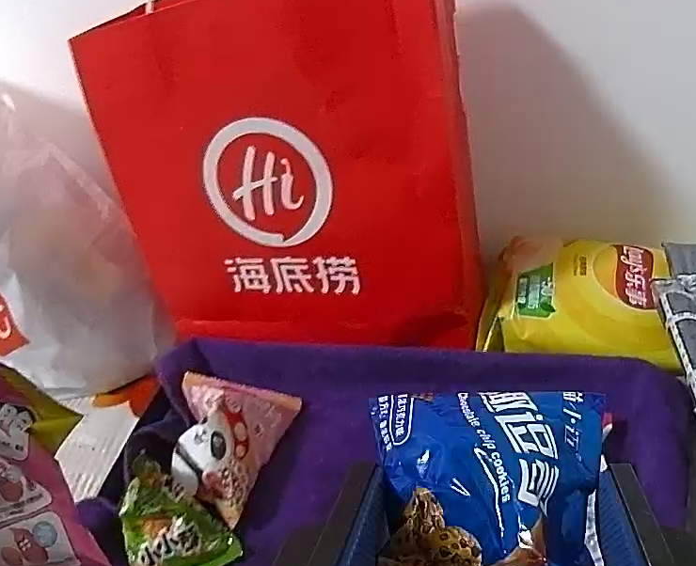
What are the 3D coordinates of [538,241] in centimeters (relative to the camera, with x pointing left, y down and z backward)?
(-14.0, -3.2, -41.3)

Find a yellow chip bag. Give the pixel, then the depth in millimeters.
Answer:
[576,293], 365 millimeters

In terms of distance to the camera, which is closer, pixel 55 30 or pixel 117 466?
pixel 117 466

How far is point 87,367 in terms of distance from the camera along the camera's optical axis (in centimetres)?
43.2

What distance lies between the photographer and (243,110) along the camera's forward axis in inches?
12.22

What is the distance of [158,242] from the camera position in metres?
0.387

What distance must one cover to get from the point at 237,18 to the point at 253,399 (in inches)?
8.86

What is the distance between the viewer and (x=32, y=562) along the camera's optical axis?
0.133m

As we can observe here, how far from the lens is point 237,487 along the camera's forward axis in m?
0.317

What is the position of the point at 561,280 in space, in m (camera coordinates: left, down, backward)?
(-0.144, -0.003, -0.374)

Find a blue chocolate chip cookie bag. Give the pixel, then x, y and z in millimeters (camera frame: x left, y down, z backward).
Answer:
[496, 491], at (-27, 39, -100)

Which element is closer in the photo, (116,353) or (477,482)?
(477,482)

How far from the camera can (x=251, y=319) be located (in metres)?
0.408

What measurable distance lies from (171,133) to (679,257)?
343mm

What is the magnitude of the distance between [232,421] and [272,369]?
0.074 metres

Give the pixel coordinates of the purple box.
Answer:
(331, 387)

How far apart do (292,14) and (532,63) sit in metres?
0.190

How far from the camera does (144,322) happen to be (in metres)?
0.446

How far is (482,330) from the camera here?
374mm

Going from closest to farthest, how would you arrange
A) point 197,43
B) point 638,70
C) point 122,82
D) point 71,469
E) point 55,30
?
point 197,43, point 122,82, point 638,70, point 71,469, point 55,30
